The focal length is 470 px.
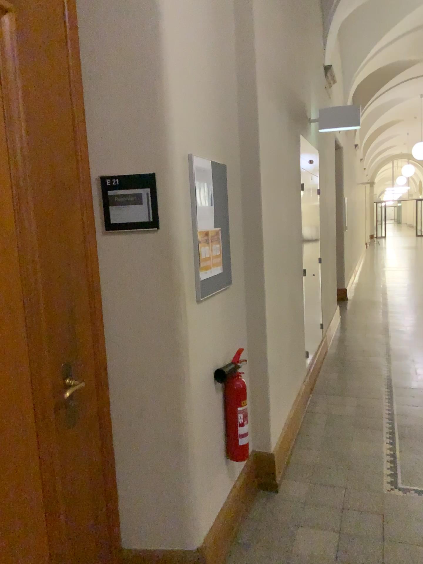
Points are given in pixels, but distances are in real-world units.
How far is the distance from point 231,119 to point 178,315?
1.15m

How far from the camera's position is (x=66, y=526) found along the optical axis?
5.25ft

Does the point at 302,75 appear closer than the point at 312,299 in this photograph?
Yes

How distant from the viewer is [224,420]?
2213 millimetres

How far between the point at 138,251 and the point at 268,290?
124 cm

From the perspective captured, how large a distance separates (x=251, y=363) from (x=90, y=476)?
1108 millimetres

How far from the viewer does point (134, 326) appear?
183 cm

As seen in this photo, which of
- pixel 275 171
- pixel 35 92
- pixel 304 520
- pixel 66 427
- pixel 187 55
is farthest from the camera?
pixel 275 171

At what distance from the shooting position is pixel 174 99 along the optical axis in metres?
1.78

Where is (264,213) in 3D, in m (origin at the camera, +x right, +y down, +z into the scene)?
(0.31, -0.36, 2.70)

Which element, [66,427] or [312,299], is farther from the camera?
[312,299]

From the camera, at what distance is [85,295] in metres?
1.78

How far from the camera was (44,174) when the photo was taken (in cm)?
152

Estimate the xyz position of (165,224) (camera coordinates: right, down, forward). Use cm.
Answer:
(-17, -20, 179)

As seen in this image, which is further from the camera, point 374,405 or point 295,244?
point 374,405

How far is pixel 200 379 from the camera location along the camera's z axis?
2.05 m

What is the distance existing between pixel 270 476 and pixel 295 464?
27 centimetres

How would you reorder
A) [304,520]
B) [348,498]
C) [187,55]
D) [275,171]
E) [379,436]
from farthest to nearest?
1. [379,436]
2. [275,171]
3. [348,498]
4. [304,520]
5. [187,55]

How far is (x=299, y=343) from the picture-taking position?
372 cm

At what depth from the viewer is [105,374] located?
1.87 m

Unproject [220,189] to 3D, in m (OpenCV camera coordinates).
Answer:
(0.05, -0.41, 2.22)

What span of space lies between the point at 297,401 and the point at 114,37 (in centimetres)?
269

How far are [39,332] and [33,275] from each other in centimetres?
18
